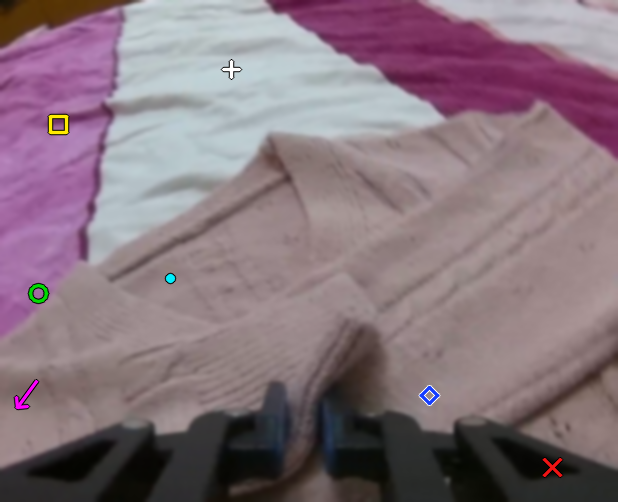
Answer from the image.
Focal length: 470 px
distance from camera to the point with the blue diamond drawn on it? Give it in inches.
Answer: 6.2
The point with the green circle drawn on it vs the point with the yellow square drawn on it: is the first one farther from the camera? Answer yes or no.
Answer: no
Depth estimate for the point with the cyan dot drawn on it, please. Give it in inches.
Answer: 10.0
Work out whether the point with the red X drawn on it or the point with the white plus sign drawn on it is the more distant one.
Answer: point with the white plus sign drawn on it
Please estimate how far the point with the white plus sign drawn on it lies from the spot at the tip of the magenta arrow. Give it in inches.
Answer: 17.3
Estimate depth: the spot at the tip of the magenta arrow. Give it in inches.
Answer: 7.7
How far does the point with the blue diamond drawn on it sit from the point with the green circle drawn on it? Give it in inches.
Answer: 10.3
